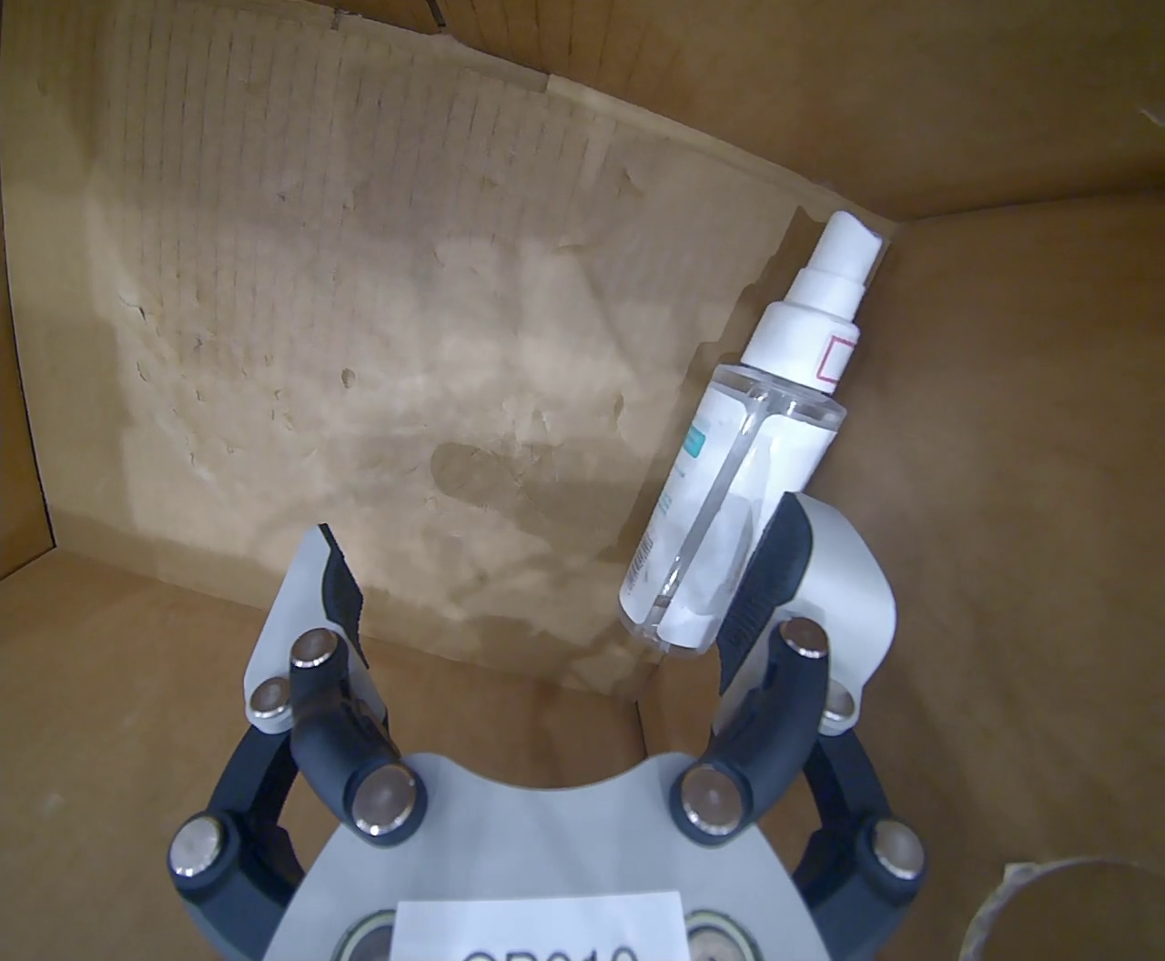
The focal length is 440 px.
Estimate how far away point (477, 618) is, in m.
0.200
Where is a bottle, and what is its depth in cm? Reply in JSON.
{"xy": [766, 421], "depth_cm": 12.1}
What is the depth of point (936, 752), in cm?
8.2
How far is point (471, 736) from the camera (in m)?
0.185
